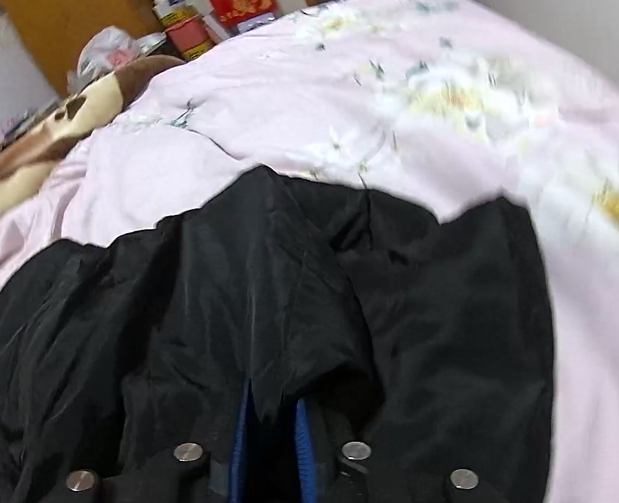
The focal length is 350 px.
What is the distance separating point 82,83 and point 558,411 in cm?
204.8

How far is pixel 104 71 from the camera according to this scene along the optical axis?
1.346 metres

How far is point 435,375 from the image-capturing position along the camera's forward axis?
0.390 feet

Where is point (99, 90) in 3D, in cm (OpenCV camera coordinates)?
(-52.9, -44.6, 73.1)

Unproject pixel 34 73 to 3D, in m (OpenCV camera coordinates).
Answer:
(-1.683, -1.237, 1.510)

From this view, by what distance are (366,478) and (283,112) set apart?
407 mm

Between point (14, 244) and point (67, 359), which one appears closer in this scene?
point (67, 359)

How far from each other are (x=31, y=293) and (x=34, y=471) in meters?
0.181

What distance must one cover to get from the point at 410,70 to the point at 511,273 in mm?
338

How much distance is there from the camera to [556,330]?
155mm

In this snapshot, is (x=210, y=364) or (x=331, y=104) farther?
(x=331, y=104)

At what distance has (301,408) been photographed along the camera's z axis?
92 millimetres

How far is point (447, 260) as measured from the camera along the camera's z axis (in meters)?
0.145

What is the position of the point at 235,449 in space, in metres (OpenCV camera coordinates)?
(-0.016, 0.045, 0.070)

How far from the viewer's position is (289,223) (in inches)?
6.67

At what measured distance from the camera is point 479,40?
36.3 centimetres

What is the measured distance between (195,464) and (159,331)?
11.9cm

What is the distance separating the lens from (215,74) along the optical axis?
0.650m

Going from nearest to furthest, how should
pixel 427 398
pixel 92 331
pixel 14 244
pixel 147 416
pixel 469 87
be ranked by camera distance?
pixel 427 398
pixel 147 416
pixel 92 331
pixel 469 87
pixel 14 244

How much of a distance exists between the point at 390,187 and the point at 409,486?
0.763ft

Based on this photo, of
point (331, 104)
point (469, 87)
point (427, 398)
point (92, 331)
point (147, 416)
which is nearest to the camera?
point (427, 398)

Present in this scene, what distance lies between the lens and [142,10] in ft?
5.077

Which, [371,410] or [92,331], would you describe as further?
[92,331]
